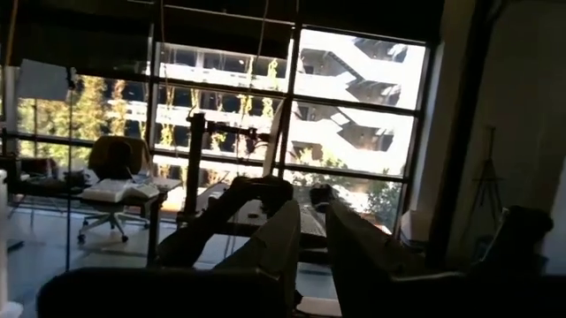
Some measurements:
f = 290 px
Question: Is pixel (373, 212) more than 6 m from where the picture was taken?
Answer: nope

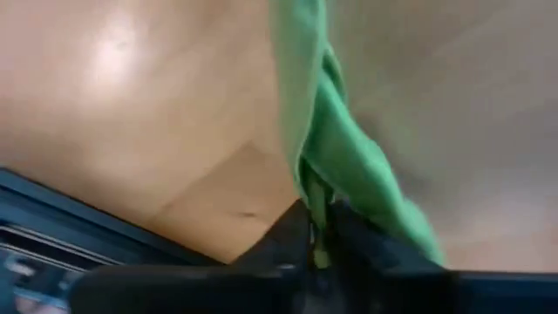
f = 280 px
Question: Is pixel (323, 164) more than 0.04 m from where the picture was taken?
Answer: yep

